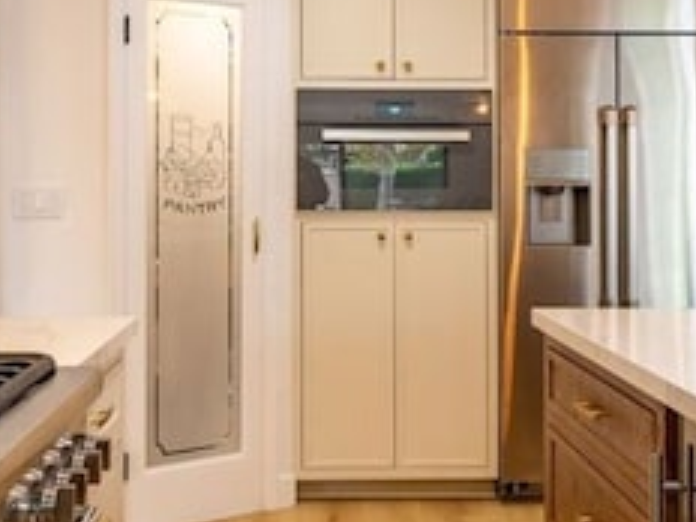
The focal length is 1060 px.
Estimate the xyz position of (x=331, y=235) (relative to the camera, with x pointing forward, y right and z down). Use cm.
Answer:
(426, -7, -10)

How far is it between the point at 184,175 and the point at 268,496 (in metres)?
1.29

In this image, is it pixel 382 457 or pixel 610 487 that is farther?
pixel 382 457

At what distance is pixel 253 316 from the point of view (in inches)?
159

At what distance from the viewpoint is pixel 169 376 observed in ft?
12.6

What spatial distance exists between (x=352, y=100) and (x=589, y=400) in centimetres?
233

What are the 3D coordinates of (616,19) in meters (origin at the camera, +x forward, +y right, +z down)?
(4.28, 1.07, -0.96)

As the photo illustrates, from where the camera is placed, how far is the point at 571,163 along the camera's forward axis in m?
4.29

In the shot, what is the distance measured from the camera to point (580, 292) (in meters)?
4.29

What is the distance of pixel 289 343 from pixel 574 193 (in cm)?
130

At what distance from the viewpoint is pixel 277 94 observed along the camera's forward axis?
4.07m

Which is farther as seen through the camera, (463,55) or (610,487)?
(463,55)

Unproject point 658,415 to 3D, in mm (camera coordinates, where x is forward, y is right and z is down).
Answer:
(1752, 503, 252)

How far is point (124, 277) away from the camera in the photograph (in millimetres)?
3688

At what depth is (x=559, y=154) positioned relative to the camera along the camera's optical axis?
14.1ft

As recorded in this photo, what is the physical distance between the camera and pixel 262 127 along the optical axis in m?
4.03

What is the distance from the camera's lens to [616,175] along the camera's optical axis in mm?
4259

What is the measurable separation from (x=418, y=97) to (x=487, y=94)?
0.28 meters

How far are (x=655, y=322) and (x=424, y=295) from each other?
1.88 m

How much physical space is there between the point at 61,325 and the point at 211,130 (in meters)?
1.72
